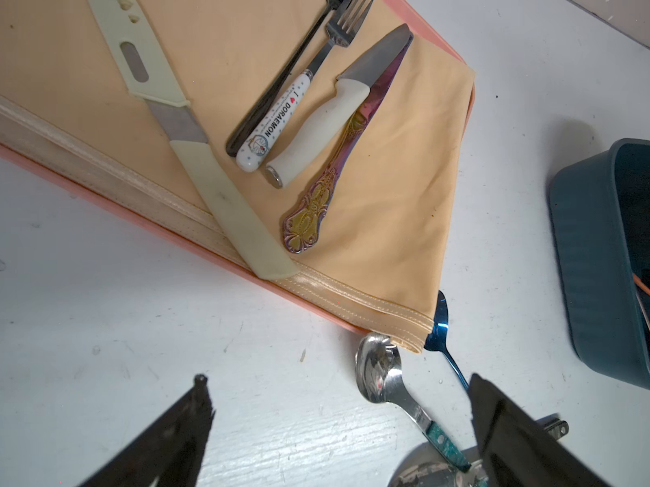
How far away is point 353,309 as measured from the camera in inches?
7.72

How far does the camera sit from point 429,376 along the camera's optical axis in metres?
0.225

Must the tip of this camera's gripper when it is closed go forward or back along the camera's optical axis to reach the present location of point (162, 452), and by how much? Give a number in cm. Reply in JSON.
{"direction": "back", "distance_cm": 2.0}

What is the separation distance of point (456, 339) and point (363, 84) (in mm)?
218

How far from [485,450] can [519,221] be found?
0.894ft

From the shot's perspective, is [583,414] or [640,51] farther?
[640,51]

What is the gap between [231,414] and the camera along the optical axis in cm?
17.5

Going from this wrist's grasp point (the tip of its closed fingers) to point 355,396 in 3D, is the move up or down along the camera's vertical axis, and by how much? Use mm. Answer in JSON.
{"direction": "down", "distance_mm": 57}

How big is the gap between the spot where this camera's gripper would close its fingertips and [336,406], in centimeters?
11.7

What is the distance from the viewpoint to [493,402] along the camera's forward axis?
77mm

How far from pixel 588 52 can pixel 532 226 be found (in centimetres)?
30.1

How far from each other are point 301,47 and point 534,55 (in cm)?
31.5

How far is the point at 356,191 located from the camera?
0.706ft

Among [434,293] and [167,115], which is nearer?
[167,115]

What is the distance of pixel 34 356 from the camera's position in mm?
150

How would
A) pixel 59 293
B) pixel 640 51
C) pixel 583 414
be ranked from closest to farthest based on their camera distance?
pixel 59 293 → pixel 583 414 → pixel 640 51

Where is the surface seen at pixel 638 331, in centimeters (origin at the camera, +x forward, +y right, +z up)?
(22.7, 27.9, -7.3)

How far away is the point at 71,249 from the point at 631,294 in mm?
421

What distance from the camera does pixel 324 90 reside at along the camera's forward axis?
21.3cm

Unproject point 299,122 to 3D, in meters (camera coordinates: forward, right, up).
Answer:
(0.201, -0.018, 0.084)

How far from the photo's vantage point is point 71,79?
0.528 feet

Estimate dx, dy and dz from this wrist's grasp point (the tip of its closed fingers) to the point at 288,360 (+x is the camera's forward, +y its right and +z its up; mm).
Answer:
(94, -30, -26)

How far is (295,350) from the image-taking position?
0.192 meters

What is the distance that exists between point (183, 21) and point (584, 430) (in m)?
0.514

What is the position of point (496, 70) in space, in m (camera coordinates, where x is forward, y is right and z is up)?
(0.296, 0.195, 0.184)

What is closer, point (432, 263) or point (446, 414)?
point (432, 263)

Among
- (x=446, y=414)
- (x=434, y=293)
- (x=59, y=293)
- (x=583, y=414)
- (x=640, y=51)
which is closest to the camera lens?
(x=59, y=293)
